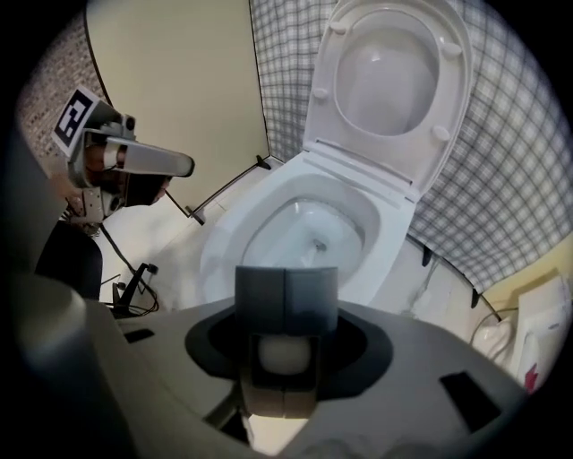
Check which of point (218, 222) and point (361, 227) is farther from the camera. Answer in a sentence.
That would be point (361, 227).
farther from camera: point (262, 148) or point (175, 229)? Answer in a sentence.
My answer is point (262, 148).
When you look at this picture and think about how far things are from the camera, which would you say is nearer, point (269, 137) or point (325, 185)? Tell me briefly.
Point (325, 185), I think.
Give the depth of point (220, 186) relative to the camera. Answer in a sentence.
I'd say 912 millimeters.
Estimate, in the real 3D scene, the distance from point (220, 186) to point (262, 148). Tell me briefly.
Looks like 469 millimeters.
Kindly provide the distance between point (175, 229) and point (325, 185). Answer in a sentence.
The distance is about 1021 millimeters.
